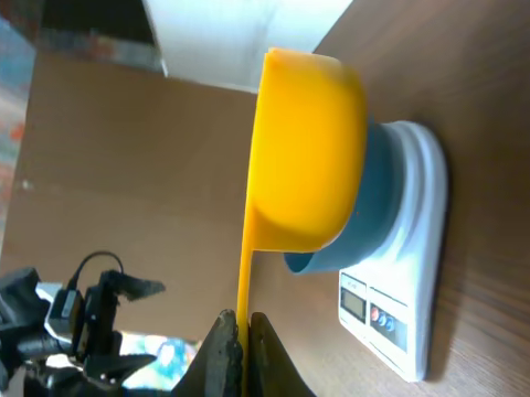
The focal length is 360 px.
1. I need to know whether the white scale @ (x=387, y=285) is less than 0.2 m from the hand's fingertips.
no
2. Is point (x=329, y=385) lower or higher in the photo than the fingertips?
lower
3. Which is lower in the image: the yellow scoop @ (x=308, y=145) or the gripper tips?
the gripper tips
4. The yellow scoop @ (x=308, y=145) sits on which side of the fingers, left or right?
right
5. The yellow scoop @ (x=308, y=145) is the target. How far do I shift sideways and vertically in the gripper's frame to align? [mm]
right by 17 mm, up by 44 mm
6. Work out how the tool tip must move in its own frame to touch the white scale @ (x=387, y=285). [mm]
right by 124 mm, down by 134 mm, forward by 189 mm
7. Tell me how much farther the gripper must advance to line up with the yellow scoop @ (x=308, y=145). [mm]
about 23 mm
